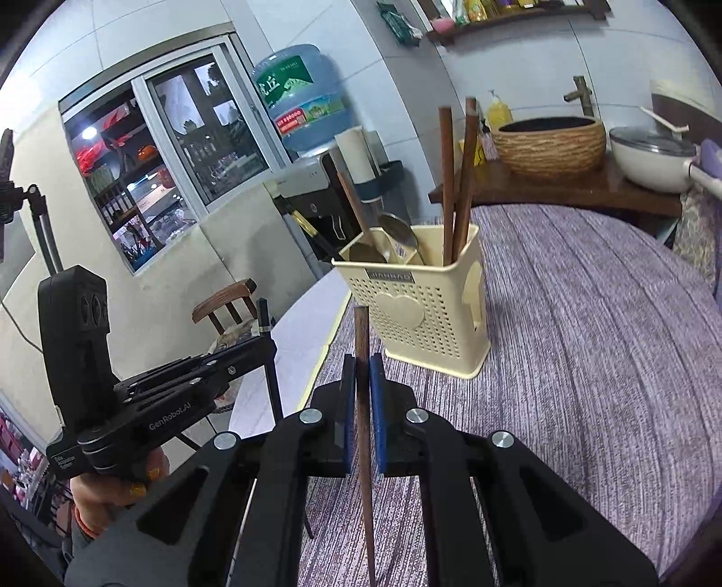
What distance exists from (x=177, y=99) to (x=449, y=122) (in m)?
1.169

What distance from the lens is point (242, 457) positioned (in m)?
0.061

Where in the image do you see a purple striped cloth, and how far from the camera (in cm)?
(587, 339), 23.9 cm

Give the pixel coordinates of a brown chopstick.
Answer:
[361, 343]

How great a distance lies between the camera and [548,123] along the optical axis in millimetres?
661

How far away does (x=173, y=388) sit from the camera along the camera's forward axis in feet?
0.371

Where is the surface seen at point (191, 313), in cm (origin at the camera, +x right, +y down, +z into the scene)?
(-60.3, 7.9, 85.1)

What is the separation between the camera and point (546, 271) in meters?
0.354

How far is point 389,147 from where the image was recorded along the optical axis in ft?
2.909

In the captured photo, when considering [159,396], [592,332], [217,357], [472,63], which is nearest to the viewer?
[159,396]

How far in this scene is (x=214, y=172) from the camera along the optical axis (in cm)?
89.5

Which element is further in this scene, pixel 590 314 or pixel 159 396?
pixel 590 314

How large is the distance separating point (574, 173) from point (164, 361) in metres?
1.407

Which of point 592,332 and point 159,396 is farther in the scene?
point 592,332

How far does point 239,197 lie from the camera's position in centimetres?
92.3

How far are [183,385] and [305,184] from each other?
84.8cm

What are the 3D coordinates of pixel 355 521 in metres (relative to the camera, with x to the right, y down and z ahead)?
(-0.006, 0.218, 0.196)

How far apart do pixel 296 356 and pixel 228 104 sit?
3.513 feet

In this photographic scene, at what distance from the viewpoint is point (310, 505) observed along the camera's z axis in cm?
22.3
